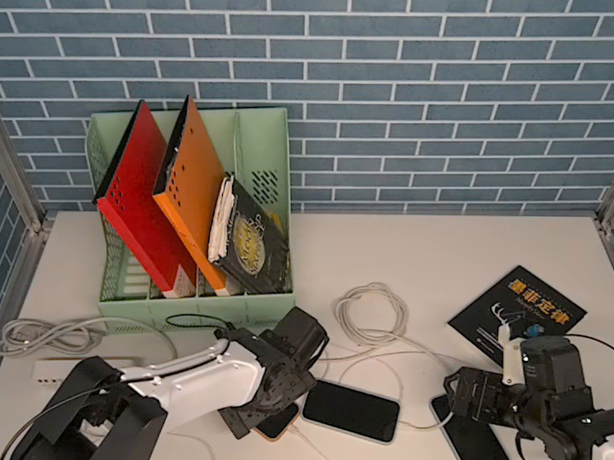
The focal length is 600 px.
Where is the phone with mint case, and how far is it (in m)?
(364, 412), 0.951 m
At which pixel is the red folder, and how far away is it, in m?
(125, 191), 0.864 m
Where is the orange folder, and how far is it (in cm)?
(191, 179), 95.7 cm
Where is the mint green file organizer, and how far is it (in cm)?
(252, 146), 106.8 cm
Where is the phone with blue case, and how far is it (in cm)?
(475, 446), 91.6 cm
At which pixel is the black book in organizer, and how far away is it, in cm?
(247, 241), 98.5 cm
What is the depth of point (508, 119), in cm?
109.6
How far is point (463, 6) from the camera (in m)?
0.932
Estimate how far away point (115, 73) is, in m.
1.019
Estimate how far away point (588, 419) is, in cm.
65.7
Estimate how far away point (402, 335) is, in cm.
104.1
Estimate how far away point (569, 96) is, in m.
1.060
